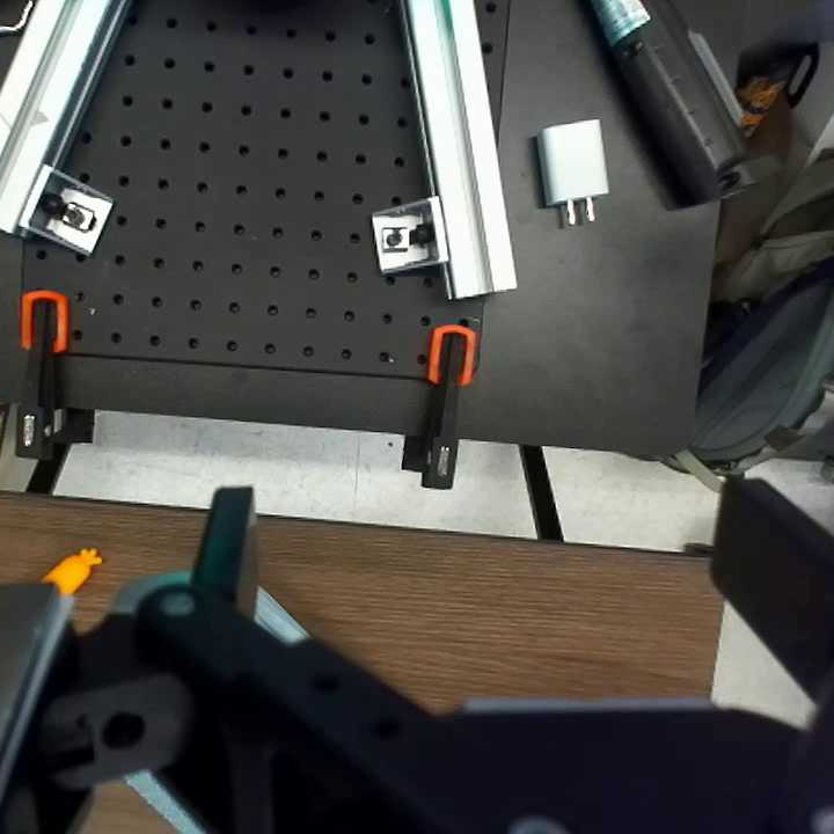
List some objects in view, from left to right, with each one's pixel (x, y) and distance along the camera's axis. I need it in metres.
- black orange clamp: [43, 424], 0.559 m
- orange carrot toy: [73, 571], 0.611 m
- black perforated board: [246, 154], 0.576 m
- black orange clamp: [432, 453], 0.570 m
- silver aluminum rail: [463, 227], 0.559 m
- white power adapter: [573, 165], 0.577 m

